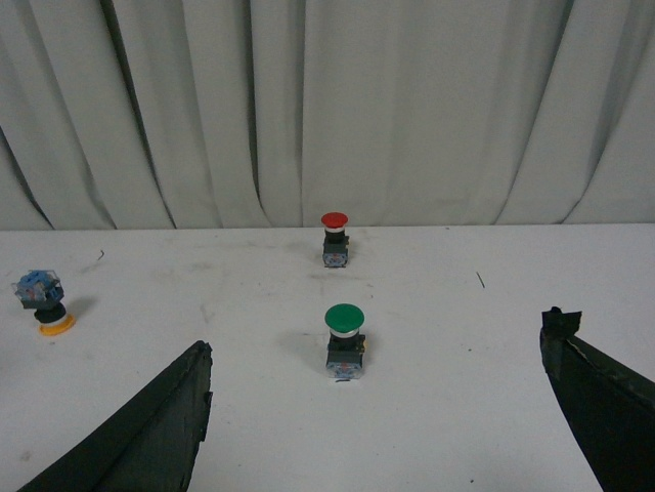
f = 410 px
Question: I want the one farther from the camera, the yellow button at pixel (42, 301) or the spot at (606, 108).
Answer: The spot at (606, 108).

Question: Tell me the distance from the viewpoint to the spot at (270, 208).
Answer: 0.690 m.

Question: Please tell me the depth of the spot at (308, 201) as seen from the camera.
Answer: 0.679 m.

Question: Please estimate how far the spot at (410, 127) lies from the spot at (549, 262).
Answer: 0.289 m.

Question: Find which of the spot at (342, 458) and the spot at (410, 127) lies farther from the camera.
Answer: The spot at (410, 127).

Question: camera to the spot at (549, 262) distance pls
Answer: 0.607 m.

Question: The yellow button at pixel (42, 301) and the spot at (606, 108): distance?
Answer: 0.786 m.

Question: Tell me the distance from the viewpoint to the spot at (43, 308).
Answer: 0.468 m.

